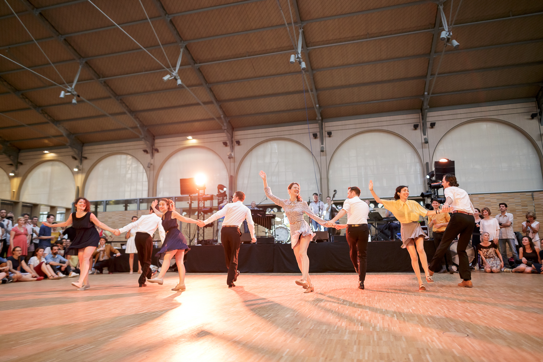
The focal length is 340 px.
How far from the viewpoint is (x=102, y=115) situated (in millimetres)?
16406

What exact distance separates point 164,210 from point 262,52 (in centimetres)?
947

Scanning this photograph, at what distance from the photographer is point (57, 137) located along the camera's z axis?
18.1 meters

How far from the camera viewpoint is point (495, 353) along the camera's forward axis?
1758mm

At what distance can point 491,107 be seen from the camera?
563 inches

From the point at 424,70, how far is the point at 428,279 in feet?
35.2

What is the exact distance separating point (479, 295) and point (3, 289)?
7.23 m

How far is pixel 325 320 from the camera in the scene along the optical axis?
2648 millimetres

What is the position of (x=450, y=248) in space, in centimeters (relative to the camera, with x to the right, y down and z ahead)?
(392, 149, 737)

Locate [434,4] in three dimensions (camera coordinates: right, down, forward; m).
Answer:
(5.33, -5.77, 10.98)

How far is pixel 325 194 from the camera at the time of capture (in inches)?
598

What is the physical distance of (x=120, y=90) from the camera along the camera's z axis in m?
14.9

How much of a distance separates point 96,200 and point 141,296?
1460 centimetres

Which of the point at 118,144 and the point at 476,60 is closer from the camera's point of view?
the point at 476,60

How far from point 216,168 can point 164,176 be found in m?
2.83

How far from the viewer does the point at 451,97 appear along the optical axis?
46.9ft

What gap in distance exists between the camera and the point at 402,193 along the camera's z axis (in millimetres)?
4832

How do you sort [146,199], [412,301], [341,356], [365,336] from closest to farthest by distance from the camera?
[341,356] < [365,336] < [412,301] < [146,199]

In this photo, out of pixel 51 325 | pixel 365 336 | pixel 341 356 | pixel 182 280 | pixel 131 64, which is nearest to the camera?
pixel 341 356

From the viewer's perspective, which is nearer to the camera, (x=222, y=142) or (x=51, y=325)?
(x=51, y=325)

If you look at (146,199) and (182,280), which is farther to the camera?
(146,199)

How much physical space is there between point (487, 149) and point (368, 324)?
48.0ft

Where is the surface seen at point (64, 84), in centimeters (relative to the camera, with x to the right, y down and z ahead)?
(-898, -417, 1458)
